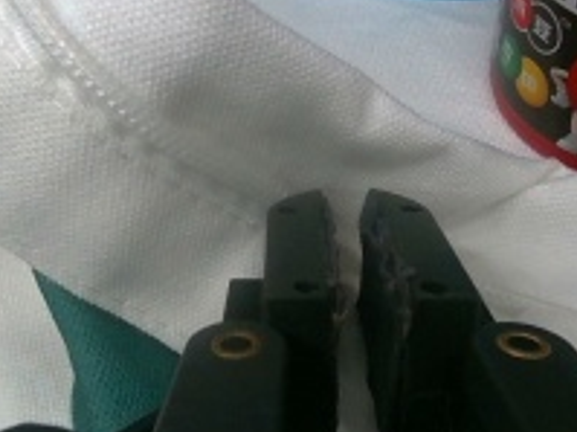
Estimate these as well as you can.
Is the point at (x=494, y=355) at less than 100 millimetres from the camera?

yes

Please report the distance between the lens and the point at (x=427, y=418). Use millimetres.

approximately 74 millimetres

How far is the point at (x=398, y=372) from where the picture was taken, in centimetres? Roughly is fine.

approximately 7 centimetres

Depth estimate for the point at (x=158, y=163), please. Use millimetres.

approximately 91 millimetres

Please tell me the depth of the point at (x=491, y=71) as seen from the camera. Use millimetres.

approximately 140 millimetres

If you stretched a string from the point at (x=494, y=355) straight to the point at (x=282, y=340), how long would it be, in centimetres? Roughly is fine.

approximately 2 centimetres

